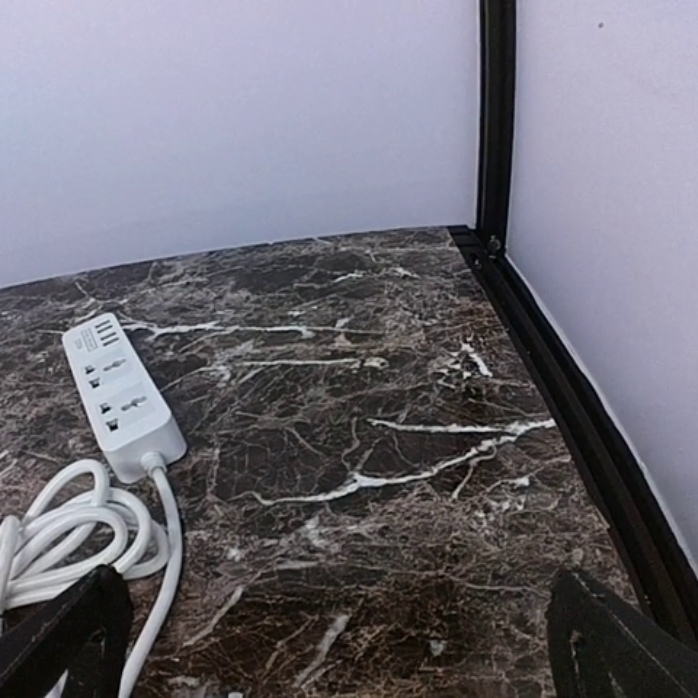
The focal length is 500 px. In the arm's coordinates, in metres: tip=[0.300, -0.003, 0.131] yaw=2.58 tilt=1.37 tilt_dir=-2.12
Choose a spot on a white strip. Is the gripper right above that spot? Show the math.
White strip: at (117, 387)
Spot straight below the gripper: below the image
Error right in the image ~ -0.155 m
Error up in the image ~ 0.184 m
Image right, in the arm's axes = (cos(yaw), sin(yaw)) = (cos(2.58), sin(2.58)) = (-0.846, 0.533)
Image up, in the arm's axes = (-sin(yaw), cos(yaw)) = (-0.533, -0.846)
Move = error right * image right + error up * image up = -0.155 * (-0.846, 0.533) + 0.184 * (-0.533, -0.846) = (0.033, -0.238) m
New position = tip + move = (0.300, -0.003) + (0.033, -0.238) = (0.333, -0.241) m
Distance to move = sqrt(0.033**2 + (-0.238)**2) = 0.240 m
Lined up (within 0.02 m)? 0.240 >= 0.02, so no
